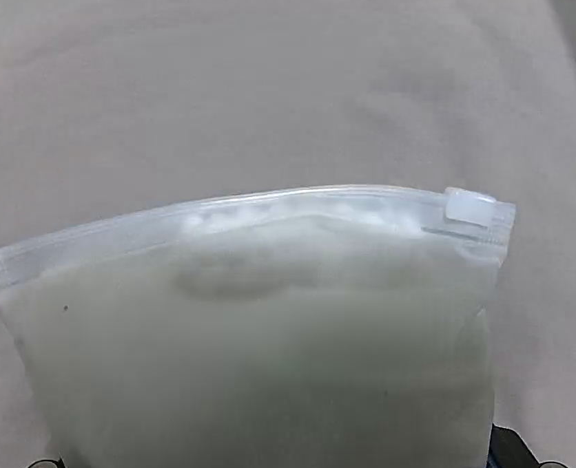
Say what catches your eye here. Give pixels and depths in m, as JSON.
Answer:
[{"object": "white zip bag", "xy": [260, 376], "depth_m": 0.068}]

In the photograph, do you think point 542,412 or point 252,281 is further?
point 542,412

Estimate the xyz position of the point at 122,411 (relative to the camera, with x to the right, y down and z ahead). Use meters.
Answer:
(-0.029, 0.030, 0.064)

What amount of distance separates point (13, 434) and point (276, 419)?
8.3cm

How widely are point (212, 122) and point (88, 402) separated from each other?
2.59 inches

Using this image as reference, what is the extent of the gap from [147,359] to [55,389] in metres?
0.02

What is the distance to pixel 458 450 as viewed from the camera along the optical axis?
0.237 feet

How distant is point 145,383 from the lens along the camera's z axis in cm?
6.5

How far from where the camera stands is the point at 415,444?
2.76 inches

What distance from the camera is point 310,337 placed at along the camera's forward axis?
71 mm

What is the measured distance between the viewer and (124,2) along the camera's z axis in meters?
0.09

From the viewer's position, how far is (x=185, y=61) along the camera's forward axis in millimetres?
96

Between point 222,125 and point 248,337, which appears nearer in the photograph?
point 248,337

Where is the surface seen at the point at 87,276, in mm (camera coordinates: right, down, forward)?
(-35, 7, 69)

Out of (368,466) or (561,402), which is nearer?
(368,466)

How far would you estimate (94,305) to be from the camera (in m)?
0.07

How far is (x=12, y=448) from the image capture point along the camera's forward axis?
91mm

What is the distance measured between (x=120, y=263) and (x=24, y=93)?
6.2 cm
